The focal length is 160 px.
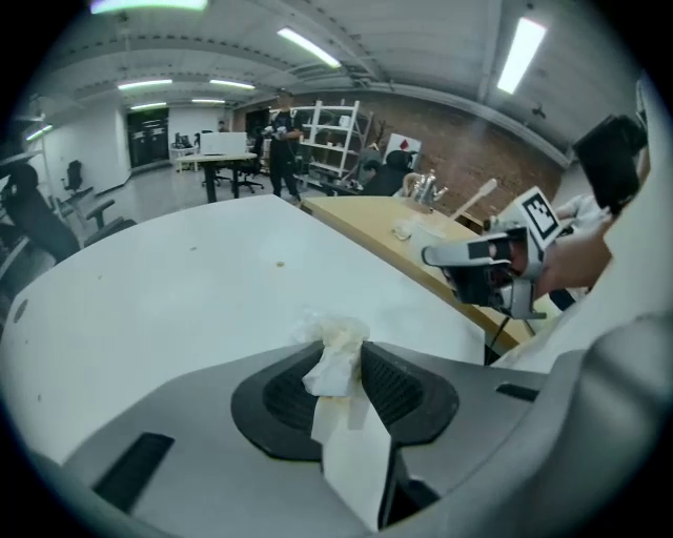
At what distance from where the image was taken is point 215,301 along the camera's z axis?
146 millimetres

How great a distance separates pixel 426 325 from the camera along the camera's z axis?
0.632 ft

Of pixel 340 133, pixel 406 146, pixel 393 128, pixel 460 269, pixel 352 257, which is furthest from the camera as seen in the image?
pixel 340 133

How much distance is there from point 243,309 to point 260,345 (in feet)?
0.148

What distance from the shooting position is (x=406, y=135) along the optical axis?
2465mm

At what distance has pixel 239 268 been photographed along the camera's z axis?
0.191 m

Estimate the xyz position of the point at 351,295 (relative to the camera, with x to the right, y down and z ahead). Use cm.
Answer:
(1.4, 3.8, 20.5)

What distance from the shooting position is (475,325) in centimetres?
21.0

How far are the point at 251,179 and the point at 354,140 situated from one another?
252.9 cm

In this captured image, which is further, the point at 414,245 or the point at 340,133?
the point at 340,133

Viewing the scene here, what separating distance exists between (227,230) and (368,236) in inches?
11.90

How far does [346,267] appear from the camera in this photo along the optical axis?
0.249 metres

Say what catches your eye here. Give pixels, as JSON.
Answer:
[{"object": "crumpled tissue", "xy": [338, 357]}]

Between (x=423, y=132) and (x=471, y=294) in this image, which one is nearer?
(x=471, y=294)

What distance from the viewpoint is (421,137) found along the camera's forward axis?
2346mm

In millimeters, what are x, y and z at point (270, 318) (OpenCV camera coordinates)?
(-72, 54, 151)

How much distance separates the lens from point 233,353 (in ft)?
0.376

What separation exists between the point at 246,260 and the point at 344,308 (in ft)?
0.494
